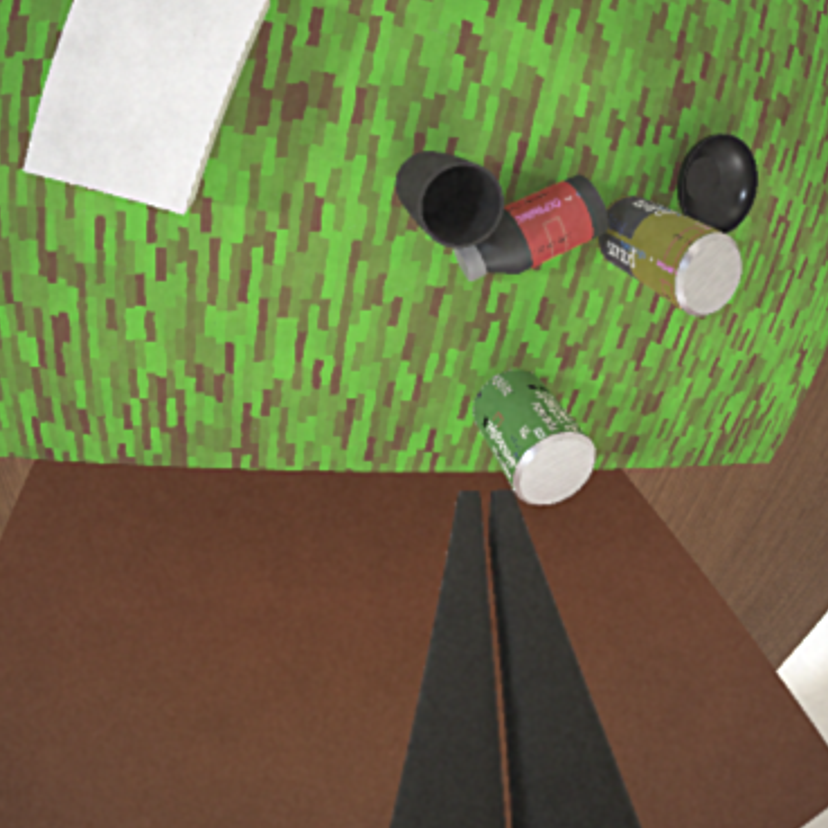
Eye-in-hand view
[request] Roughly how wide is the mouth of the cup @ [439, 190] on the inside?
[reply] 5 cm.
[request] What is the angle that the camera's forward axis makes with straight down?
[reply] 36°.
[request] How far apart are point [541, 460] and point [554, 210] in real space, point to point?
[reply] 19 cm.
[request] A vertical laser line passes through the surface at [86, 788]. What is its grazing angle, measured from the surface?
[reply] 0°.
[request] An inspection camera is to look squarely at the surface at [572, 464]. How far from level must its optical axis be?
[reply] 90°.
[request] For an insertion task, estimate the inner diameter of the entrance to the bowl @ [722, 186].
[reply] 9 cm.
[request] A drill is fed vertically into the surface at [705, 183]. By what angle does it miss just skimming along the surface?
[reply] 89°.
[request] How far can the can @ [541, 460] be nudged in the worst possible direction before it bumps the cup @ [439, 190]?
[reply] 16 cm.
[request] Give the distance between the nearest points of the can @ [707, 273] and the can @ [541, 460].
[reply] 12 cm.
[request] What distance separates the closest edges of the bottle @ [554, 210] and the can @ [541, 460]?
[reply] 10 cm.
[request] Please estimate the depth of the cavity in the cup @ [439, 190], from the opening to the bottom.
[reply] 8 cm.
